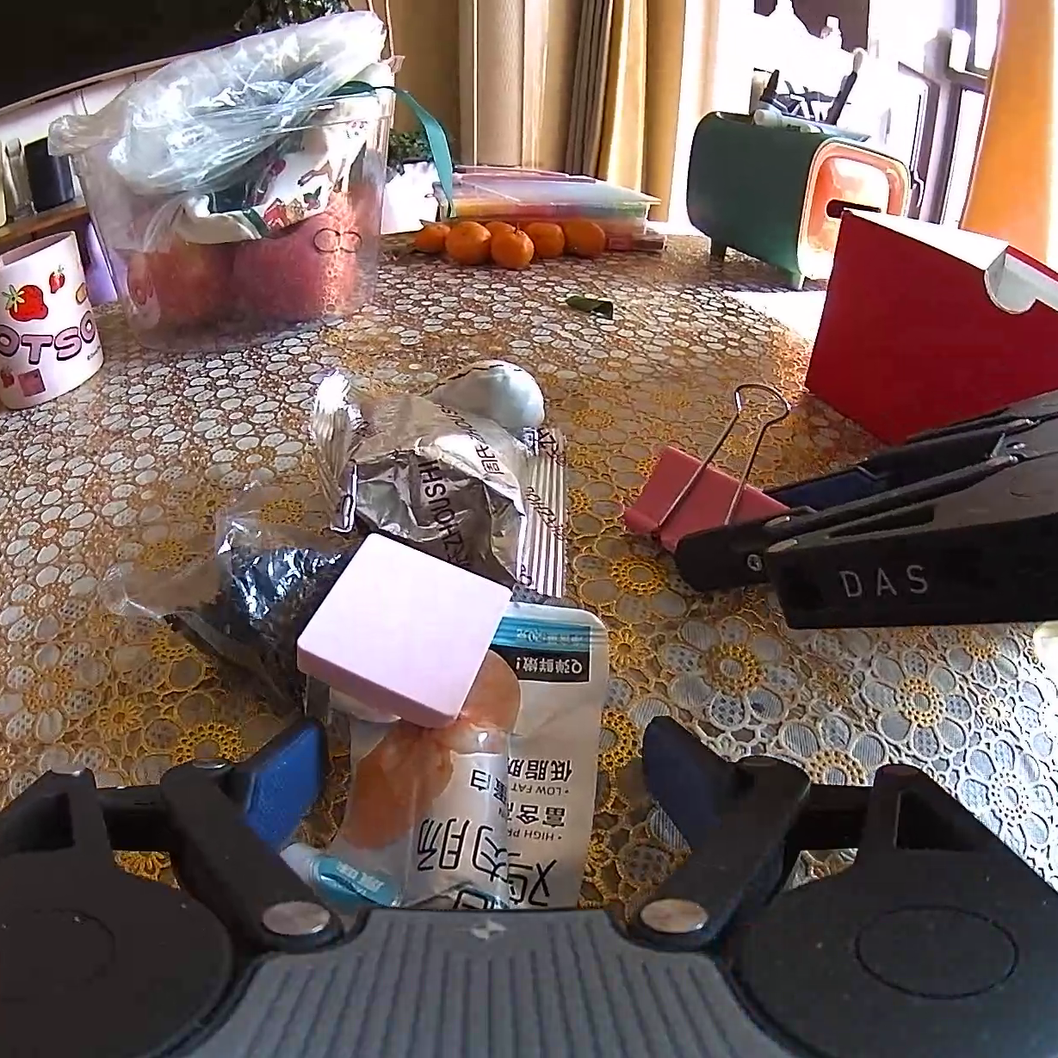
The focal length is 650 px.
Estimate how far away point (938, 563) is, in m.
0.10
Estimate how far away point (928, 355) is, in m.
0.24
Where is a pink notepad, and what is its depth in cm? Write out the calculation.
Position in the image: (405, 627)
Edges: (326, 597), (480, 666)
Span in pixels = √((480 - 326)² + (666 - 597)²) = 169 px
Physical span ≈ 4.1 cm
Depth = focal length · physical span / span in pixels = 650 · 4.1 / 169 = 15.8 cm
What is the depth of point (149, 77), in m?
0.26
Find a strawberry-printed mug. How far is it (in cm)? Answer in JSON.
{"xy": [27, 300], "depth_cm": 28.1}
